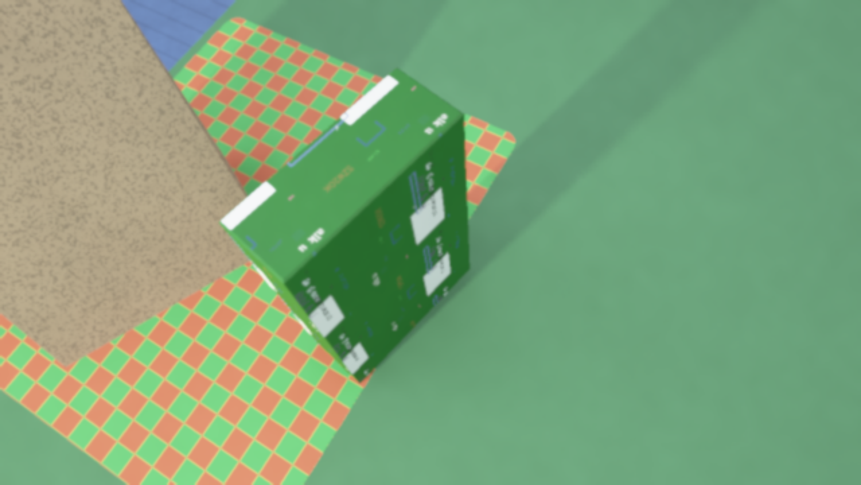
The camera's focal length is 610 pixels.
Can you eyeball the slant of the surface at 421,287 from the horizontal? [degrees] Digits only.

90

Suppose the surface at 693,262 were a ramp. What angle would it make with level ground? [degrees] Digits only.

0

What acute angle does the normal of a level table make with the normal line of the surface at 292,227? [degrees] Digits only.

0

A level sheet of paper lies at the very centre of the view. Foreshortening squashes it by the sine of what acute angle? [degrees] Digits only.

64

